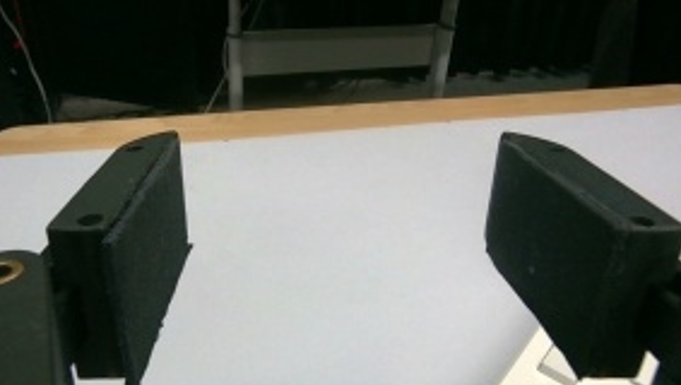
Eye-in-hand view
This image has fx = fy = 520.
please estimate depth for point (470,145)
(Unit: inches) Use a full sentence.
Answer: The range from the camera to point (470,145) is 18 inches.
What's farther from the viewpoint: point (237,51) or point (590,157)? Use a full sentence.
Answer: Comparing how far point (237,51) and point (590,157) are from the camera, the farther is point (237,51).
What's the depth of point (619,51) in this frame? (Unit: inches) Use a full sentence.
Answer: The camera is separated from point (619,51) by 60 inches.
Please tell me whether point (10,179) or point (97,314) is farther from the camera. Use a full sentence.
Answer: Of point (10,179) and point (97,314), the more remote from the camera is point (10,179).
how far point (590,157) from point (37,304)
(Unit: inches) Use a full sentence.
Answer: Point (37,304) lies at a distance from point (590,157) of about 18 inches.
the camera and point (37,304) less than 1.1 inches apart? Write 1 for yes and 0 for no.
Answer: 0
